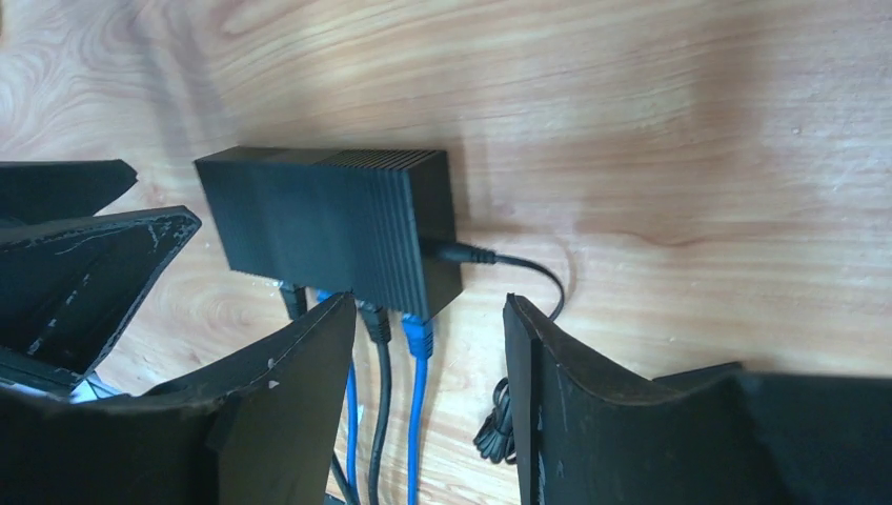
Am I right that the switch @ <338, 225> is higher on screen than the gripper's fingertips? yes
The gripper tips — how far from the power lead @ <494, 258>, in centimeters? around 4.4 centimeters
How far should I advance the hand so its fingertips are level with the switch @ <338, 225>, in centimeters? around 5.1 centimeters
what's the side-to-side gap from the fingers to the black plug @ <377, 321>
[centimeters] left 2.7 centimeters
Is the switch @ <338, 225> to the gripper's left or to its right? left
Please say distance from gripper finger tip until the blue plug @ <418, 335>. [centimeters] around 6.7 centimeters
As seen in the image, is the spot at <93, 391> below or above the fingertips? below
